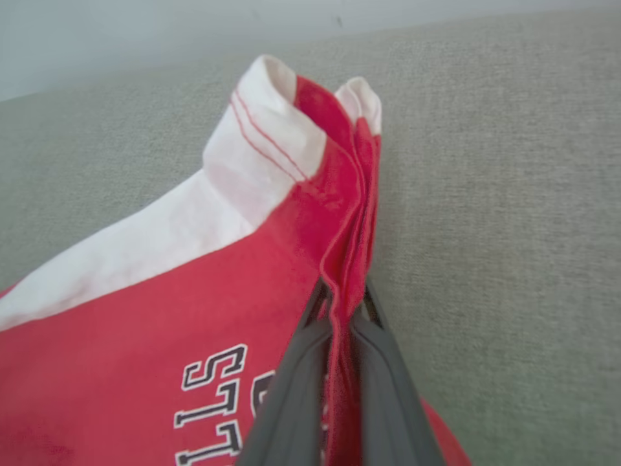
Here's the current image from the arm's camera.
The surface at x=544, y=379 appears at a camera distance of 10.3 centimeters.
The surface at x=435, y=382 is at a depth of 11.6 centimeters.
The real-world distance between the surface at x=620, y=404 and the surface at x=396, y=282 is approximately 8.7 centimeters.
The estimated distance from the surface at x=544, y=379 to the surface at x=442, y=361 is 3.5 centimeters.
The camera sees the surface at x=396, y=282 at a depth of 13.4 centimeters.
